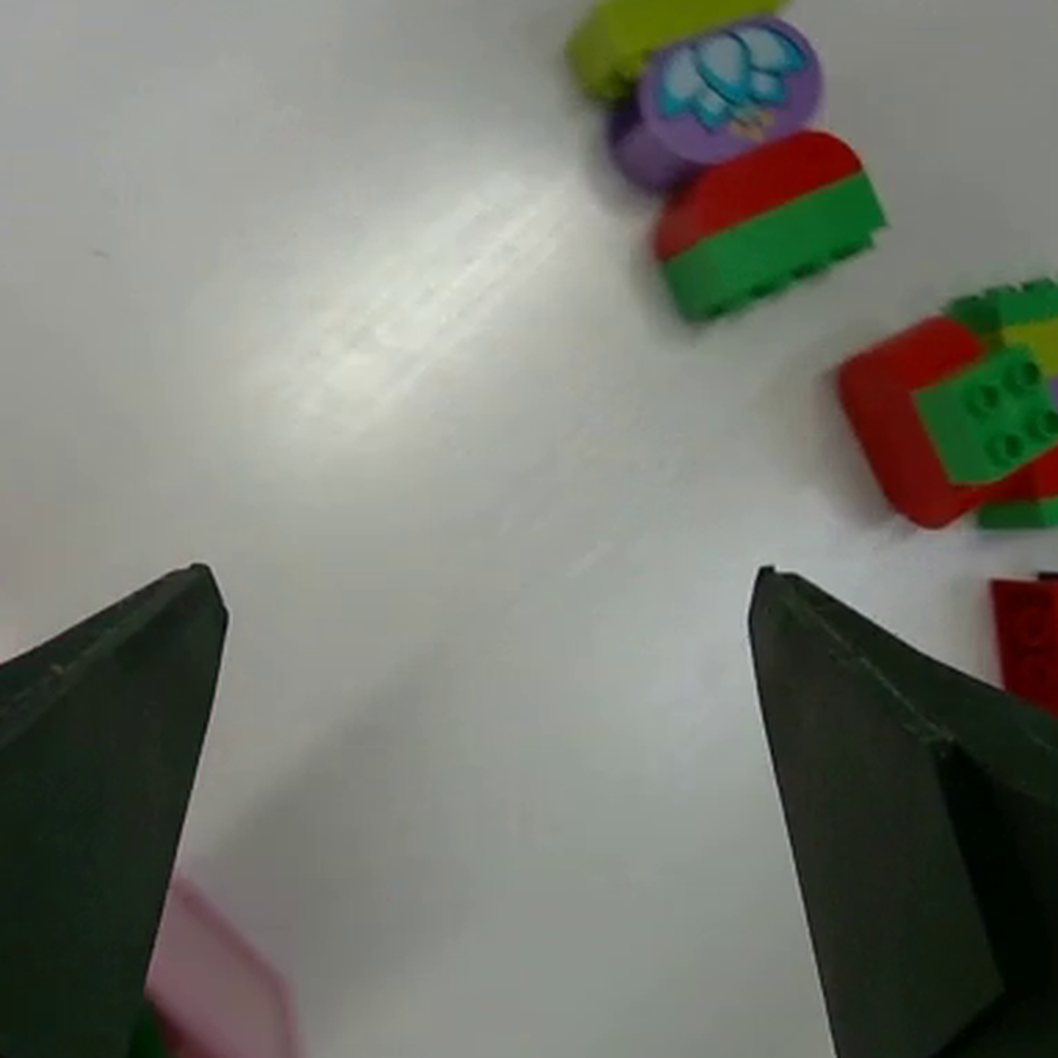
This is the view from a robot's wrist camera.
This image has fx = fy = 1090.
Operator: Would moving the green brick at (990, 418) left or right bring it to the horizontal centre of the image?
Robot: Left
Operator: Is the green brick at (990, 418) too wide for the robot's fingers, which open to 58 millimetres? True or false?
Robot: False
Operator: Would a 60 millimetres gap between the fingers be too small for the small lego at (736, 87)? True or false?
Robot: False
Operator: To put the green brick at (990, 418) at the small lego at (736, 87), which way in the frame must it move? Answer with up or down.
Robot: Up
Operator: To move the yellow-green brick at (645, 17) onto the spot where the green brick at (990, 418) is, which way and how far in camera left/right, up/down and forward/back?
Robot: Right by 101 millimetres / down by 119 millimetres / back by 5 millimetres
